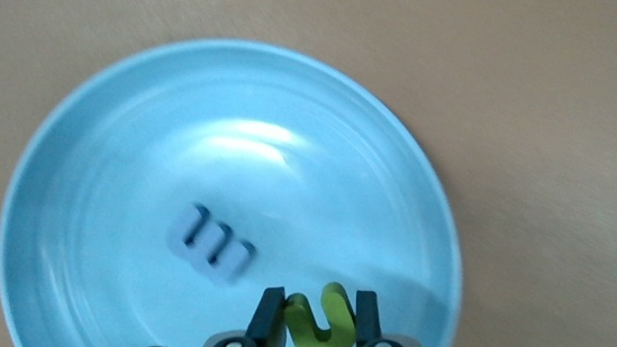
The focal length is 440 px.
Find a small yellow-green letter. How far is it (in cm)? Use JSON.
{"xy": [317, 331], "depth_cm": 15.2}
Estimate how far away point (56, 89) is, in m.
0.21
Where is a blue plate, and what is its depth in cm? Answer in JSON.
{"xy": [320, 172], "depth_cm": 20.0}
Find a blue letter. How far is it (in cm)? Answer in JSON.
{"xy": [211, 247], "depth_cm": 20.0}
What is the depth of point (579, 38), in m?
0.20
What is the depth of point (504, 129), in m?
0.20
